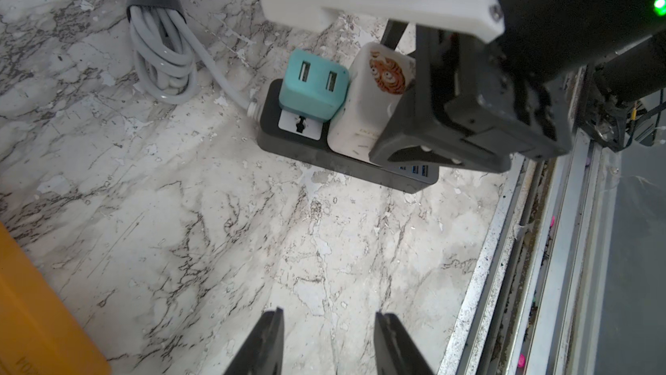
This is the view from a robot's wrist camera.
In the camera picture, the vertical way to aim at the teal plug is up.
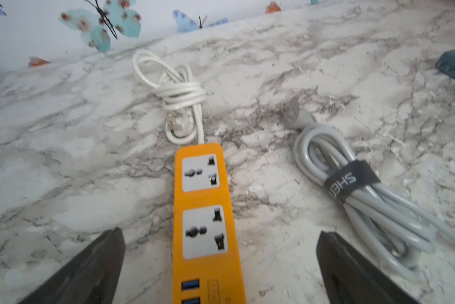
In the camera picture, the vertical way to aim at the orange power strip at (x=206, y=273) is down.
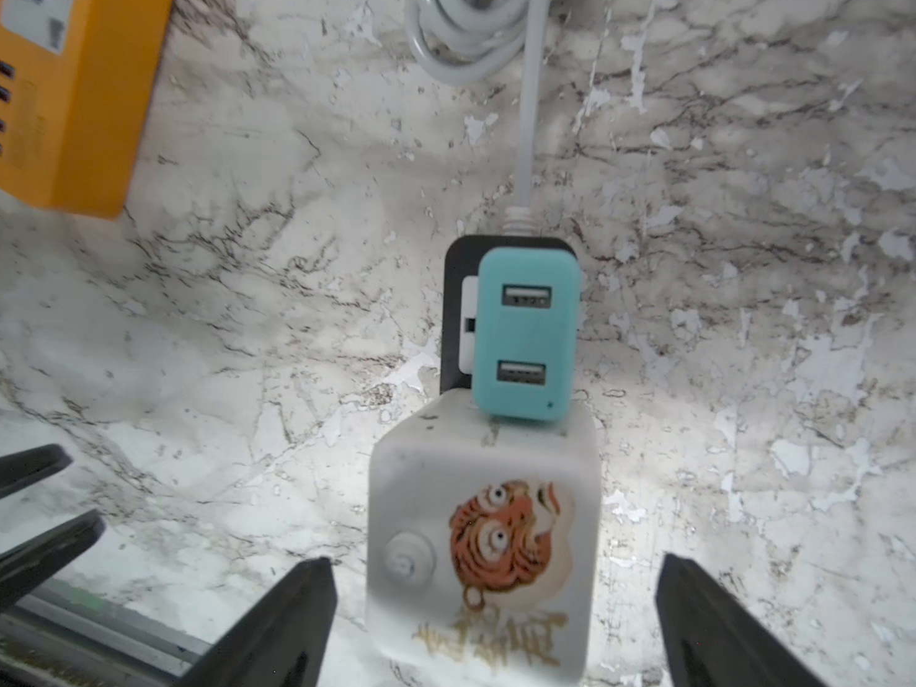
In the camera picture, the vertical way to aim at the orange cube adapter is up.
